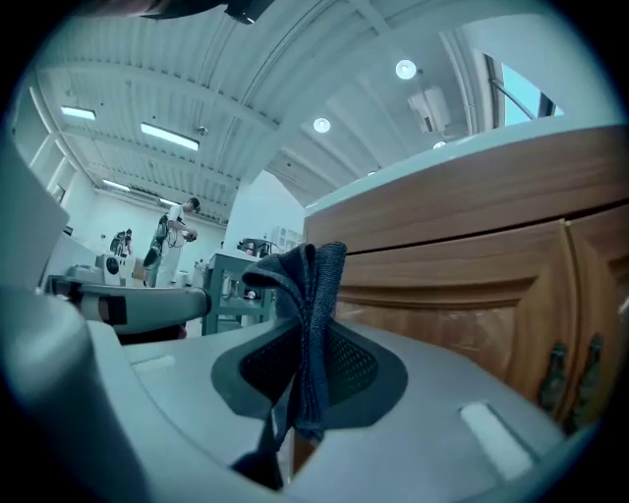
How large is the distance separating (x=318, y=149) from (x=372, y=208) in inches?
294.63

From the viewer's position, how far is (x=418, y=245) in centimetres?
11.4

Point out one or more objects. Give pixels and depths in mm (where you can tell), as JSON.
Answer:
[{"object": "cloth", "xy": [309, 294], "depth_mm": 97}, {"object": "wood panel", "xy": [473, 265]}]

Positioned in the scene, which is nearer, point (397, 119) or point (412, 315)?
point (412, 315)

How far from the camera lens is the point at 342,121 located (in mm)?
4548

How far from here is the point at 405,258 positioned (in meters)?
0.120

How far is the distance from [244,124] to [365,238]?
2.927 meters

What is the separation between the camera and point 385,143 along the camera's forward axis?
17.081ft

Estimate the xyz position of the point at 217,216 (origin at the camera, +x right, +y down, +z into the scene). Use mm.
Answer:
(-3793, -1194, 5110)

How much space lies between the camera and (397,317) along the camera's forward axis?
0.384 ft

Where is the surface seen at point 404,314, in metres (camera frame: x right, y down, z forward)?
(0.079, 0.060, 0.113)

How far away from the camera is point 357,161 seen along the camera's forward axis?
21.716ft

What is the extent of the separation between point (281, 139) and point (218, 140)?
1.346m

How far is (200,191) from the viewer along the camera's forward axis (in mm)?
3774

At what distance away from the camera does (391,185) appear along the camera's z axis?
0.142m

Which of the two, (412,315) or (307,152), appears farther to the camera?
(307,152)

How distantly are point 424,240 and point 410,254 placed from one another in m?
0.017

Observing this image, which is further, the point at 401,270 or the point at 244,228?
the point at 244,228
